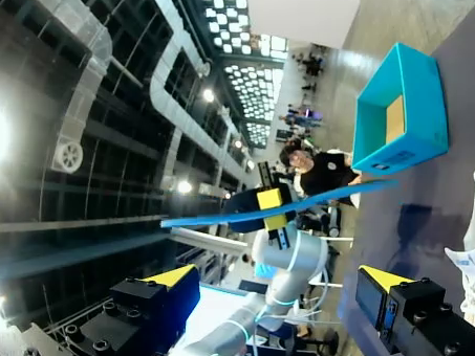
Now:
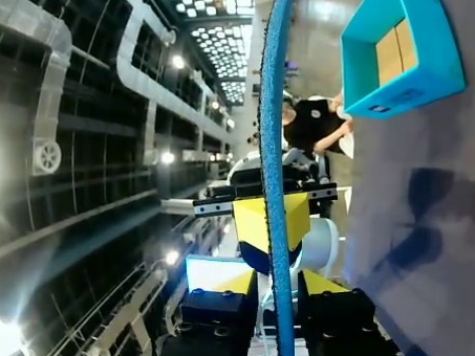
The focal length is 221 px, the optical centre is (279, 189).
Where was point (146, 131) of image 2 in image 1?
[167, 156]
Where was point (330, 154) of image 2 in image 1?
[343, 207]
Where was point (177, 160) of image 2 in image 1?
[193, 192]
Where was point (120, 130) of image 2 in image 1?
[143, 150]
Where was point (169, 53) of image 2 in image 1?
[201, 85]
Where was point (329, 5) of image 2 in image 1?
[357, 58]
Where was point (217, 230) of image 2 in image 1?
[221, 267]
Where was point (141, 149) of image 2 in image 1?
[160, 173]
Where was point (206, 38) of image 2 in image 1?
[238, 76]
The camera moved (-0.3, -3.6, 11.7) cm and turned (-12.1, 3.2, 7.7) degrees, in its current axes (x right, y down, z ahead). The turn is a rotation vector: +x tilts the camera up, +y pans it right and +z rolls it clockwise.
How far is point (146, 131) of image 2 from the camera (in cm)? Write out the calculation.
In image 1: (167, 156)
Lens distortion: too large to triangulate
Depth ~ 536.5 cm
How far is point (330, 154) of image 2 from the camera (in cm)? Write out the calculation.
In image 1: (343, 207)
Lens distortion: small
With the camera's turn undone = (343, 207) rotated by (12.1, -3.2, -7.7) degrees = (329, 152)
Shift in y = 152 - 154 = -2 px, too small to triangulate
Depth ~ 354.3 cm
